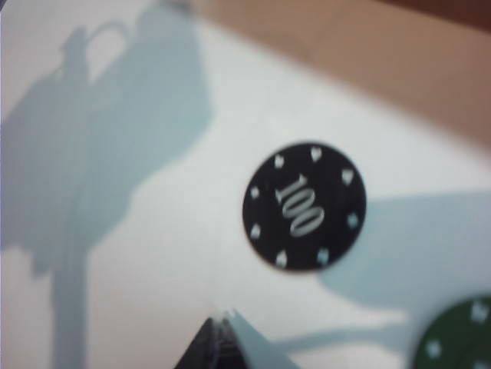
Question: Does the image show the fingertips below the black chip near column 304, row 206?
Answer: Yes

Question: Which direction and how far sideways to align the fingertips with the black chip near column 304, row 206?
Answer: Right by 1.0 inches

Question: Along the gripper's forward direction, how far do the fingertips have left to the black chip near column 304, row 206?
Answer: 0.9 inches

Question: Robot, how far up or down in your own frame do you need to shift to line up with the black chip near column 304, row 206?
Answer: Up by 0.8 inches

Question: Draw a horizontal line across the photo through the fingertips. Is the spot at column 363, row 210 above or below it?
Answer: Above

